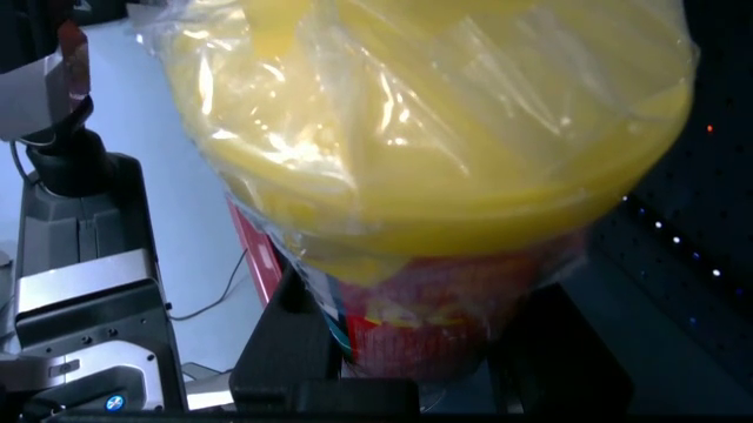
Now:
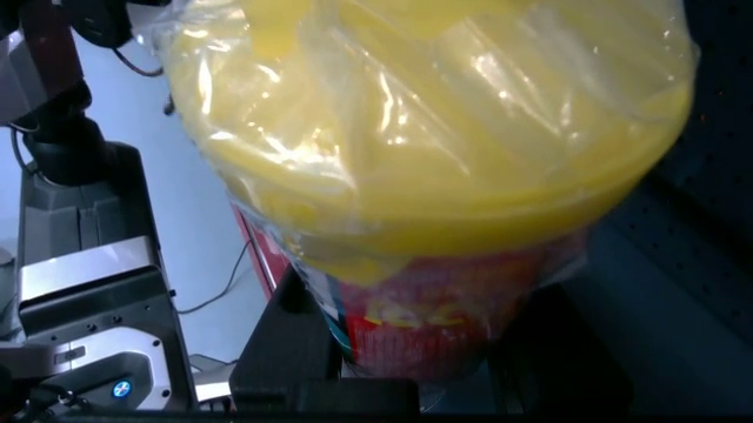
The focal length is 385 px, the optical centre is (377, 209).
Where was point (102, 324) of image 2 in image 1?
[98, 337]
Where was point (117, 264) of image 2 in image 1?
[114, 277]
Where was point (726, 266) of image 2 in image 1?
[710, 298]
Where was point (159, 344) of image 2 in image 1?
[153, 359]
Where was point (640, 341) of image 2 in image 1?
[627, 368]
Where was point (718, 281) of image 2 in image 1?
[702, 313]
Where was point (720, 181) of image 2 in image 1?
[705, 216]
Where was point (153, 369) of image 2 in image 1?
[146, 384]
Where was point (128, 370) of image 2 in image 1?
[122, 384]
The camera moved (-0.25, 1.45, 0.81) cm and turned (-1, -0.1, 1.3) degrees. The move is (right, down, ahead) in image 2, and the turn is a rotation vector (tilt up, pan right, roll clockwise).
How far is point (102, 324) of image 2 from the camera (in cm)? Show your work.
Match in image 1: (98, 337)
Lens distortion: small
With the camera's turn undone = (98, 337) rotated by (1, 0.1, -1.3) degrees = (104, 336)
Disparity in y = 336 - 324 = 12 px
Pixels from centre = 336 - 209 = 127 px
Depth = (focal length * move down - pixels from centre * move ahead) / disparity = (385 * 1.45 - 127 * 0.81) / 12 = (558.25 - 102.87) / 12 = 455.38 / 12 = 37.9 cm
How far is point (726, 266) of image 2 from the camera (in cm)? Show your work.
Match in image 1: (710, 298)
Lens distortion: small
With the camera's turn undone = (710, 298) rotated by (1, 0.1, -1.3) degrees = (712, 284)
Disparity in y = 284 - 266 = 18 px
Pixels from centre = 284 - 209 = 75 px
Depth = (focal length * move down - pixels from centre * move ahead) / disparity = (385 * 1.45 - 75 * 0.81) / 18 = (558.25 - 60.75) / 18 = 497.5 / 18 = 27.6 cm
